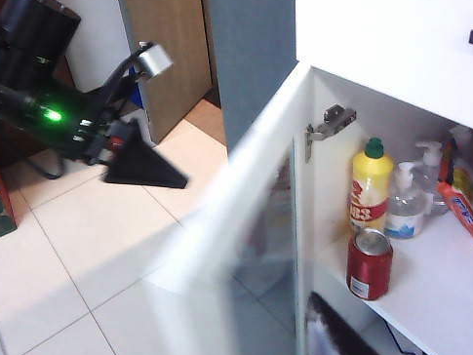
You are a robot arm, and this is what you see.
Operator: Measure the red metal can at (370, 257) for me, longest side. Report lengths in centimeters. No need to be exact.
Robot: 12 cm
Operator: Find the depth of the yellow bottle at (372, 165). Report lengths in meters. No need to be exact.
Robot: 0.72 m
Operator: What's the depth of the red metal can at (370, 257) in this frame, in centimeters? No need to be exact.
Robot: 69 cm
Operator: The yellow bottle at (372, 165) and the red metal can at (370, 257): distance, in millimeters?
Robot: 144 mm
